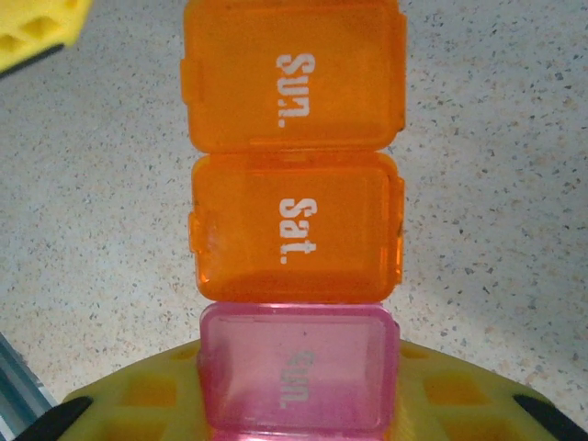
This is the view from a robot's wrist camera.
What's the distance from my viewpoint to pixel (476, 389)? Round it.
Somewhere near 6 centimeters.
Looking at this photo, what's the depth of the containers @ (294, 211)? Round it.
7 centimeters, roughly.
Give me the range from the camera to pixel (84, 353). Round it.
It's about 27 centimeters away.
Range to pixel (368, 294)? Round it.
I'd estimate 7 centimeters.
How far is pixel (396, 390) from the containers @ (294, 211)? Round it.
About 4 centimeters.
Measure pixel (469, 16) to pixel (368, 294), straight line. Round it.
~22 centimeters
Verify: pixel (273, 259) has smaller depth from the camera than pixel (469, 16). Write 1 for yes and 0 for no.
1
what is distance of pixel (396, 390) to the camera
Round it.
7 centimeters.
